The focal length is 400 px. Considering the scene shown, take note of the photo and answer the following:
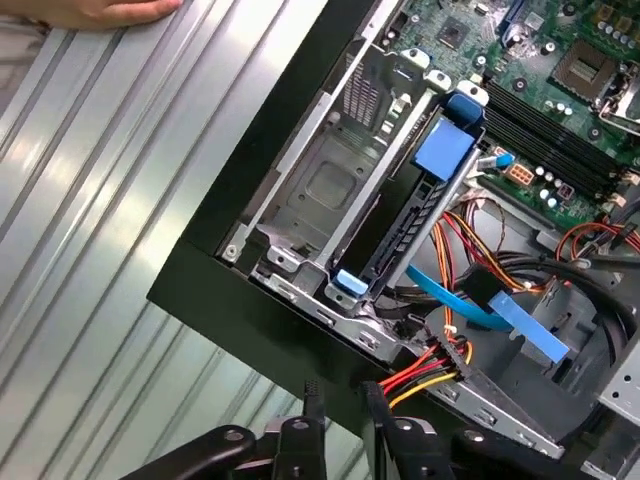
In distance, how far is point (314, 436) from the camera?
0.098 metres

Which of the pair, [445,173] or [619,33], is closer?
[445,173]

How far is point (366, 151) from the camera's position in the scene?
0.355 m

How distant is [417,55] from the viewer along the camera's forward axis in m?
0.198

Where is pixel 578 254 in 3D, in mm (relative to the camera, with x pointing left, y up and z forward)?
(-214, -8, 324)

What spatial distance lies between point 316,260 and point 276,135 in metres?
0.066

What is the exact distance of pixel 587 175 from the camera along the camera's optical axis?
0.330 metres

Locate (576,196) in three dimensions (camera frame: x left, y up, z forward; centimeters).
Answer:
(-22.0, 4.2, 33.7)

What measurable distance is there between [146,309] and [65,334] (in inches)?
3.31

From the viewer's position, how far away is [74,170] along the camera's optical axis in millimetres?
372

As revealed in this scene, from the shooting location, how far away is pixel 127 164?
14.58 inches

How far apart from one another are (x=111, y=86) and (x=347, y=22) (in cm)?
28.1

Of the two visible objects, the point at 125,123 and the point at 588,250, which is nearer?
the point at 588,250

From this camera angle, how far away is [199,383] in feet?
1.228

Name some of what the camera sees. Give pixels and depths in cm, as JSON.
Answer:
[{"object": "disk", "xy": [399, 235], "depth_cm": 20.9}, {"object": "red-yellow-black power connector", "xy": [439, 359], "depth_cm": 19.1}]

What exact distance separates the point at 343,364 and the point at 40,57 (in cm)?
40.4

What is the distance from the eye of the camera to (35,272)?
1.233ft

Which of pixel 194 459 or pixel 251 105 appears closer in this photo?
pixel 194 459
